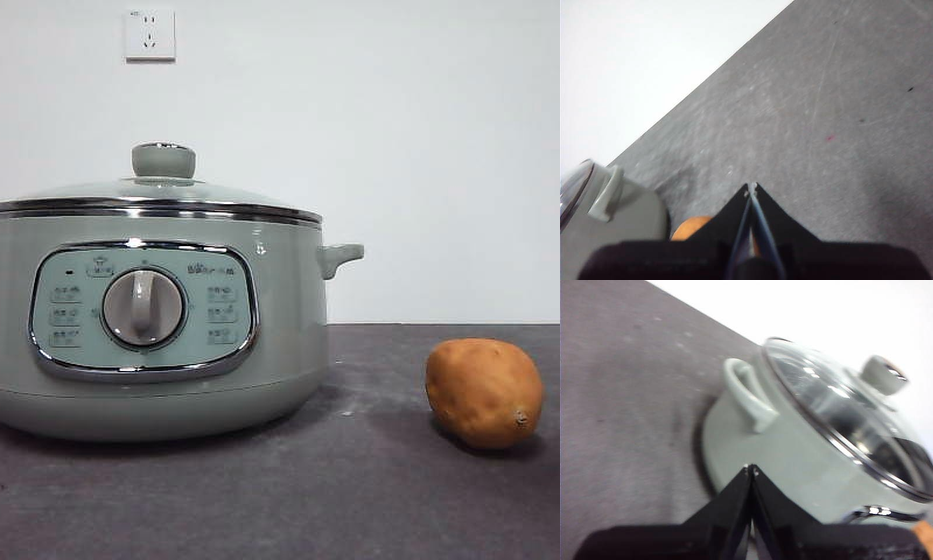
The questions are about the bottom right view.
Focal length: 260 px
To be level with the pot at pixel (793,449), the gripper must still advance 70 millimeters.
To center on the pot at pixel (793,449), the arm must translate right.
